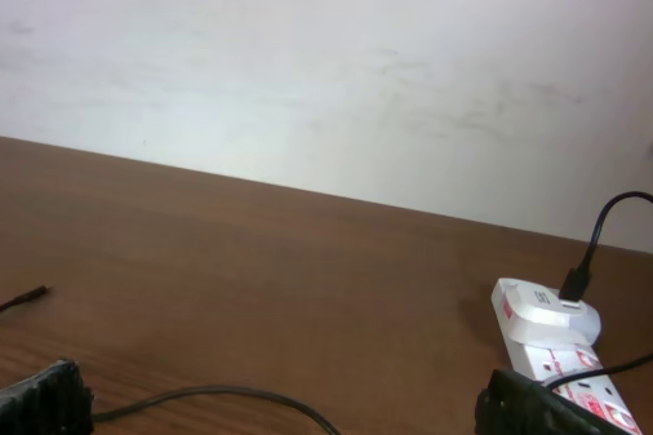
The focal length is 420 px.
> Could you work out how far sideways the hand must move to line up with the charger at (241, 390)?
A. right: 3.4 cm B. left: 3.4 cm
B
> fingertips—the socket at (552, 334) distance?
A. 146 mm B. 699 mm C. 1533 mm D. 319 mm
D
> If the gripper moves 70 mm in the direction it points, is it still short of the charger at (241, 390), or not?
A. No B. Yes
B
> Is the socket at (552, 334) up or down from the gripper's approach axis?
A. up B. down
B
